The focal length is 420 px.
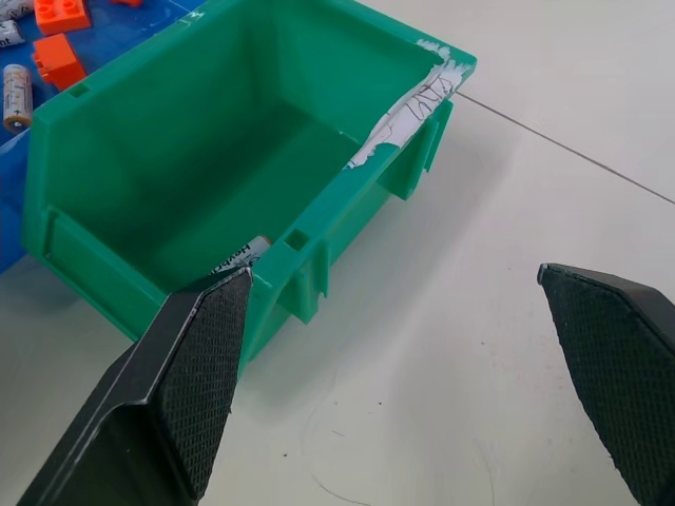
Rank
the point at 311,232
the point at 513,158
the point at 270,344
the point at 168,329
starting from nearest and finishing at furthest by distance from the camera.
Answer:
1. the point at 168,329
2. the point at 311,232
3. the point at 270,344
4. the point at 513,158

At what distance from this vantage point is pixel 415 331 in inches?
8.41

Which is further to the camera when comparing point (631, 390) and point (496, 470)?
point (496, 470)

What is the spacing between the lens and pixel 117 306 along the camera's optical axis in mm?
171

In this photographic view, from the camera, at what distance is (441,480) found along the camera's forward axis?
17.9 cm

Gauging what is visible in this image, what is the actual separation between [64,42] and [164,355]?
29.7 cm

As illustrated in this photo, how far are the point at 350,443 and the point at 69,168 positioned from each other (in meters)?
0.173

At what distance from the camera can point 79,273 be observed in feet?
0.585

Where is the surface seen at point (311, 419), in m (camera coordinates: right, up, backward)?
(-0.009, -0.076, -0.189)

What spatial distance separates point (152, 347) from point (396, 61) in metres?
0.203

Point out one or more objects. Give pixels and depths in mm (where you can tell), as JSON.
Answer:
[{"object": "battery", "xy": [245, 254], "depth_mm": 201}, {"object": "green bin", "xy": [212, 200]}]

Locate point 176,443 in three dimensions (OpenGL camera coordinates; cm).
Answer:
(-2.3, -2.8, -6.0)

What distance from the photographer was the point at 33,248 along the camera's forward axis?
0.609 ft

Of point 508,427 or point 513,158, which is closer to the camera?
point 508,427

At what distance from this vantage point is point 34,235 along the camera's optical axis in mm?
184

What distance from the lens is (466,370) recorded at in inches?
8.02

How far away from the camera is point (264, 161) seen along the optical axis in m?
0.264

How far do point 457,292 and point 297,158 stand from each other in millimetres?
129
